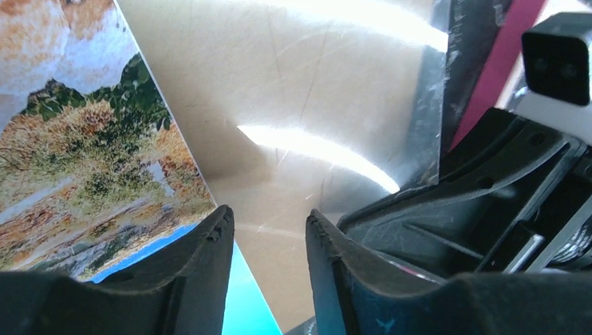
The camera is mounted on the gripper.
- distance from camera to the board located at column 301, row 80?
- 15.7 cm.
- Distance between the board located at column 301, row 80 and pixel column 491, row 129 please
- Somewhere around 12.3 cm.
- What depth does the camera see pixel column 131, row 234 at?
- Pixel column 131, row 234 sits about 14.0 cm away.
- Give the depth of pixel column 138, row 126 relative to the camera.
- It's about 12.1 cm away.
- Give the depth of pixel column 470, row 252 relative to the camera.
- That's 19.7 cm.
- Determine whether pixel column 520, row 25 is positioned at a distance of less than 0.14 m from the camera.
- nope
